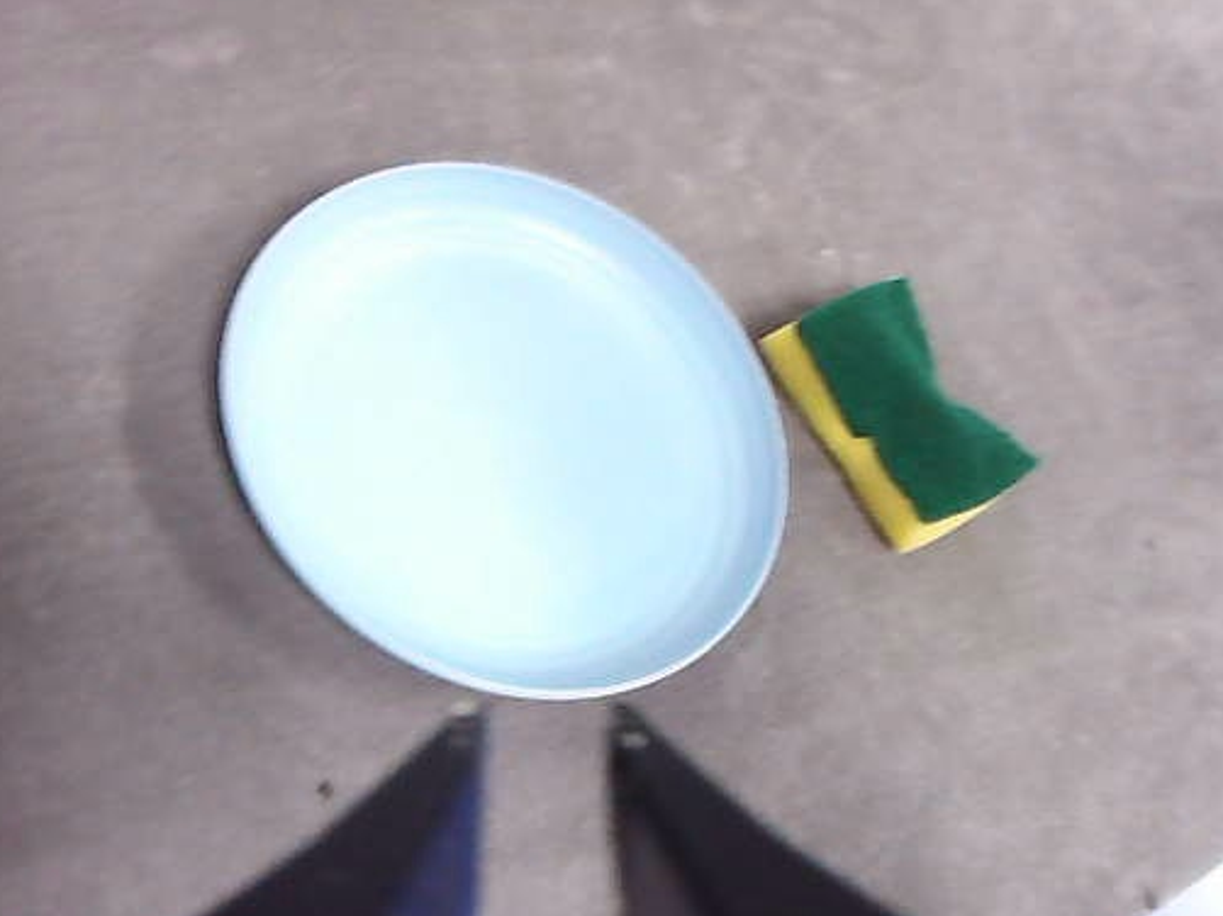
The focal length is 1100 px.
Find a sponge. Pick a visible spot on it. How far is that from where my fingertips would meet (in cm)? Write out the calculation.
Where the fingertips would meet: at (556, 784), depth ≈ 12.3 cm
Sponge: at (922, 456), depth ≈ 44.4 cm
Ahead = object depth - fingertip depth = 44.4 - 12.3 = 32.1 cm
Right of the fingertips ≈ 14.9 cm
Down from the fingertips ≈ -5.4 cm
Distance = √(ahead² + right² + down²) = √(32.1² + 14.9² + (-5.4)²) = 35.8 cm
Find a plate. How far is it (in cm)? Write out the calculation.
Position in the image: (505, 432)
Edge pixels: (292, 219), (716, 643)
Apparent size = √((716 - 292)² + (643 - 219)²) = 600 px
True size ≈ 20.5 cm
Distance = focal length × true size / apparent size = 1100 × 20.5 / 600 = 37.6 cm
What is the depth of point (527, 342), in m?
0.412
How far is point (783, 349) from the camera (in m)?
0.462
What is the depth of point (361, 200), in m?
0.392
